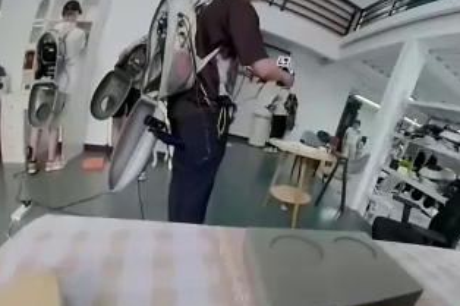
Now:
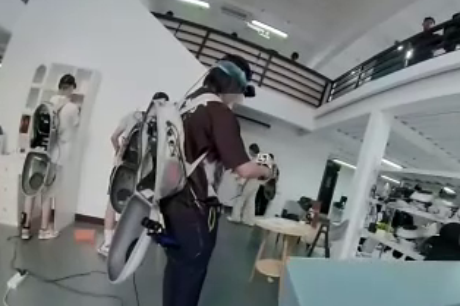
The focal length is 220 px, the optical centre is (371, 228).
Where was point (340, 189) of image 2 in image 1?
[361, 125]
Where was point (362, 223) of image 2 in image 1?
[384, 158]
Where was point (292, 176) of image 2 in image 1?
[311, 108]
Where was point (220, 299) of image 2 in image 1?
[229, 222]
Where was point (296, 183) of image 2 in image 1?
[315, 116]
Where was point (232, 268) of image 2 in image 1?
[243, 195]
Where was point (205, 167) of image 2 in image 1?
[218, 64]
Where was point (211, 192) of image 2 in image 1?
[223, 91]
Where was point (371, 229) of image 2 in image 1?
[393, 165]
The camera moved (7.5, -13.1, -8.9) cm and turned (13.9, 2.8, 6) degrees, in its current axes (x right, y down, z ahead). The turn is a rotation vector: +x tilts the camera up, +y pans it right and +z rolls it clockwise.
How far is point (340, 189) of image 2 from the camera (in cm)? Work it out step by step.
Match in image 1: (361, 125)
Lens distortion: too large to triangulate
Depth: about 695.1 cm
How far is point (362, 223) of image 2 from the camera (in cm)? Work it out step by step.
Match in image 1: (384, 158)
Lens distortion: small
Corrected for the turn = (384, 158) rotated by (-13.9, -2.8, -6) degrees = (369, 213)
Disparity in y = 213 - 223 = -10 px
Pixels from centre = 213 - 228 = -15 px
Depth = (focal length * move down - pixels from centre * move ahead) / disparity = (220 * (-13.1) - (-15) * (-8.9)) / (-10) = (-2882 - 133.5) / (-10) = -3015.5 / (-10) = 301.6 cm
